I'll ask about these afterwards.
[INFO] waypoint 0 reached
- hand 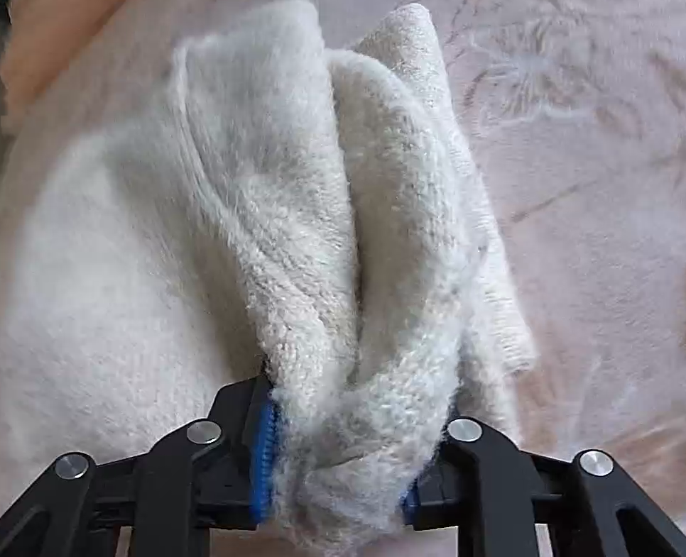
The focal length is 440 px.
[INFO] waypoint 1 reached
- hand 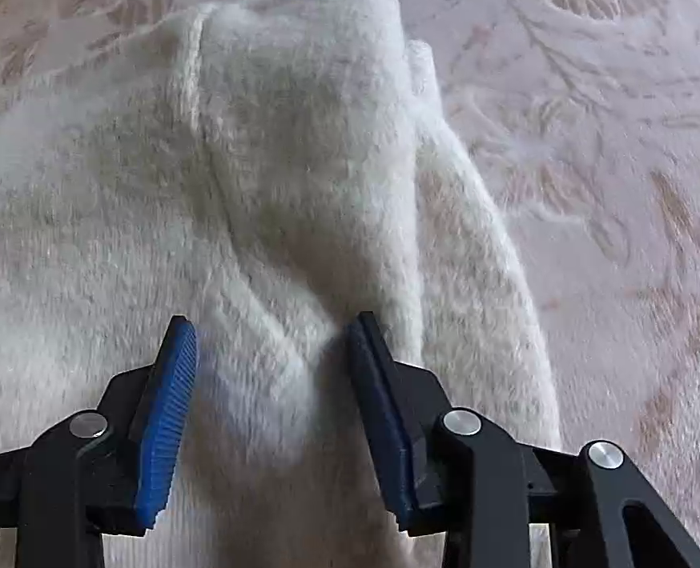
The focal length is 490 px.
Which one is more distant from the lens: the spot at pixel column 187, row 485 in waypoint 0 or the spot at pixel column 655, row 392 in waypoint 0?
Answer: The spot at pixel column 655, row 392 in waypoint 0 is more distant.
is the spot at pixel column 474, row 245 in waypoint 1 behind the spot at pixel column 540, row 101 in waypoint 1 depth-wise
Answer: Nope
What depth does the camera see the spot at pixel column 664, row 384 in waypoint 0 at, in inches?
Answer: I'd say 4.0 inches.
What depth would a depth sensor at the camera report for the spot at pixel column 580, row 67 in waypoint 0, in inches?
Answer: Around 5.7 inches.
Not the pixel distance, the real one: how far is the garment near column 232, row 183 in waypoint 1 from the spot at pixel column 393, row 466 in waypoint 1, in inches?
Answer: My estimate is 3.7 inches.
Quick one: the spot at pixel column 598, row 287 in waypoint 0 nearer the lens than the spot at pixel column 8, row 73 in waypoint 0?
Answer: Yep
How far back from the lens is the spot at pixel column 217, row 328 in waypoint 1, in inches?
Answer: It's 5.2 inches away.
